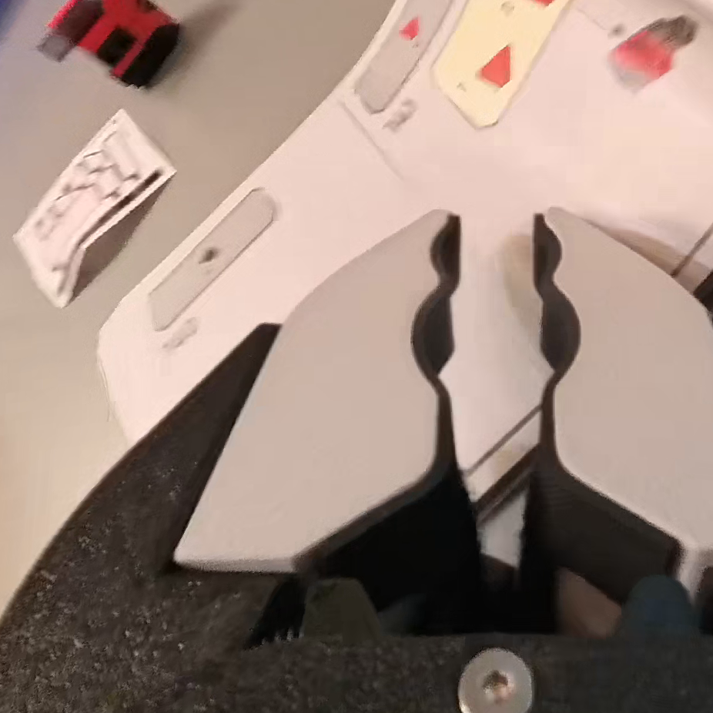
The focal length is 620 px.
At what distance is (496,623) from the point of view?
13.9cm

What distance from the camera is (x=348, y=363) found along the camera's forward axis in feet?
0.301

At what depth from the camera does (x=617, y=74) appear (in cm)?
12.4

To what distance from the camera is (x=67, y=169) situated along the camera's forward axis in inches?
10.68

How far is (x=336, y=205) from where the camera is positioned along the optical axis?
0.602 ft

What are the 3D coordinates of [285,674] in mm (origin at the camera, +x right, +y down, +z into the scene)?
(-4, 25, 58)

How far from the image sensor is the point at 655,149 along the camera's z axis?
11.9 cm

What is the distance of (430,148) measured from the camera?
164mm

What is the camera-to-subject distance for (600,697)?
5.1cm

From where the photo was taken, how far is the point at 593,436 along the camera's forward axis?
74mm
